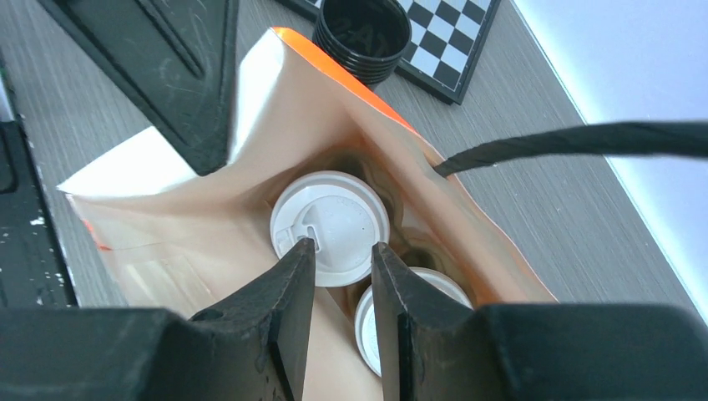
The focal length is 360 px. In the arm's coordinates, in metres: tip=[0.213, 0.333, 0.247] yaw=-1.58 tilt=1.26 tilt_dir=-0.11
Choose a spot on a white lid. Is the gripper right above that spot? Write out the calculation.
White lid: pixel (365, 319)
Spot straight below the gripper: (275, 305)
Gap right in the image ≈ 0.038 m
Gap up in the image ≈ -0.022 m
Image right, in the arm's axes = (cos(yaw), sin(yaw)) = (cos(-1.58), sin(-1.58)) = (-0.009, -1.000)
Image up, in the arm's axes = (-sin(yaw), cos(yaw)) = (1.000, -0.009)
Move = gap right · image right + gap up · image up = 0.038 · (-0.009, -1.000) + (-0.022) · (1.000, -0.009) = (-0.022, -0.038) m
Goal = tip + move = (0.213, 0.333) + (-0.022, -0.038) = (0.191, 0.295) m
Distance to move = √((-0.022)² + (-0.038)²) = 0.044 m
Lined up (within 0.02 m)? 0.044 ≥ 0.02, so no
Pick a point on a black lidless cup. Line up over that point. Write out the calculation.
Black lidless cup: pixel (362, 28)
Spot straight below the gripper: (275, 305)
Gap right in the image ≈ 0.060 m
Gap up in the image ≈ 0.278 m
Image right, in the arm's axes = (cos(yaw), sin(yaw)) = (cos(-1.58), sin(-1.58)) = (-0.009, -1.000)
Image up, in the arm's axes = (-sin(yaw), cos(yaw)) = (1.000, -0.009)
Move = gap right · image right + gap up · image up = 0.060 · (-0.009, -1.000) + 0.278 · (1.000, -0.009) = (0.277, -0.063) m
Goal = tip + move = (0.213, 0.333) + (0.277, -0.063) = (0.490, 0.270) m
Distance to move = √(0.277² + (-0.063)²) = 0.284 m
Lined up before moving (within 0.02 m)? 0.284 ≥ 0.02, so no
